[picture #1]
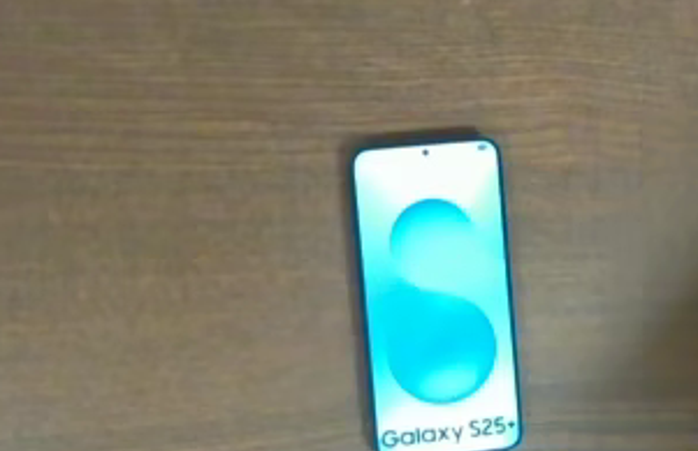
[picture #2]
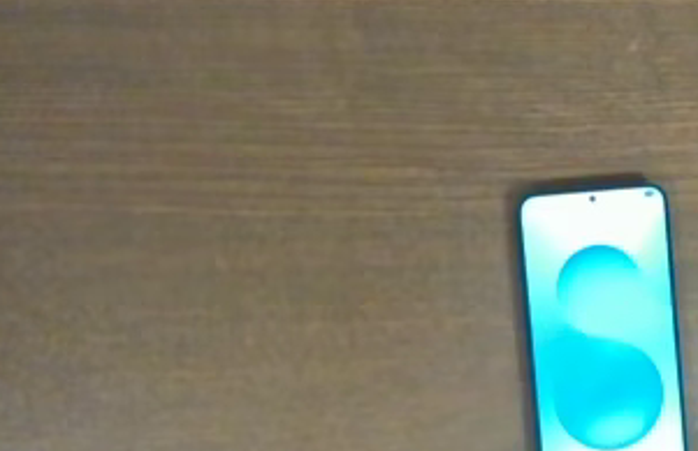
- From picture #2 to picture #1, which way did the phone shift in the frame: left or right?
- Left
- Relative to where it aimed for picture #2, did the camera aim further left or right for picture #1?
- Right
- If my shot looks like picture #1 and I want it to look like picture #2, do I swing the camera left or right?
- Left
